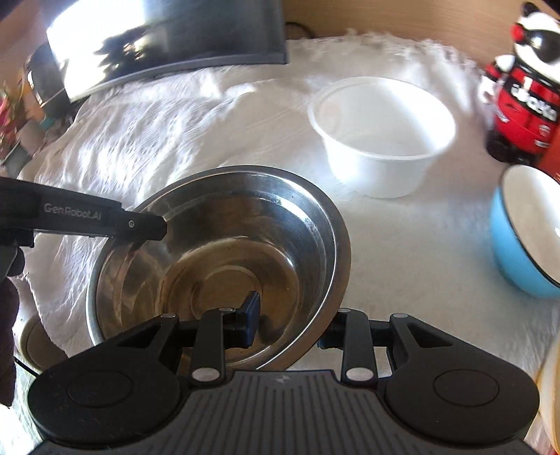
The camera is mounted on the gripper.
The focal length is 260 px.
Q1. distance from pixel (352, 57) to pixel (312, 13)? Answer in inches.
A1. ~5.1 in

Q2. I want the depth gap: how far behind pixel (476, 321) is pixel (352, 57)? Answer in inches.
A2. ~5.4 in

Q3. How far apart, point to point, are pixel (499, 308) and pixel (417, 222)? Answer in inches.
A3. ~4.9 in

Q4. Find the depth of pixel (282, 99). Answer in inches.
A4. ~12.7 in

